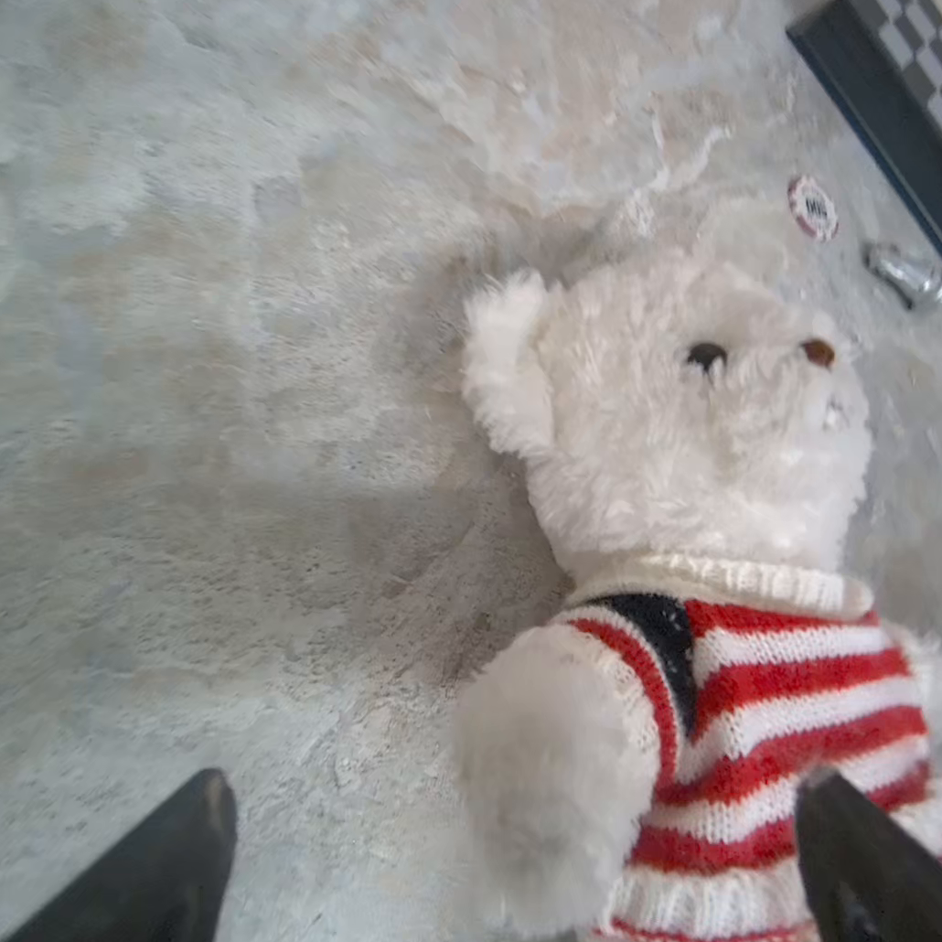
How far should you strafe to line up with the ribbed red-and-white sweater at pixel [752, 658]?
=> The horizontal offset in the image from the tool tip to the ribbed red-and-white sweater at pixel [752, 658] is 6.4 centimeters to the right.
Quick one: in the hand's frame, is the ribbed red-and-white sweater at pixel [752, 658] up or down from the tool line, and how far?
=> The TCP, moving up or down in the end effector's frame to center on the ribbed red-and-white sweater at pixel [752, 658], needs to go 3.0 centimeters down.
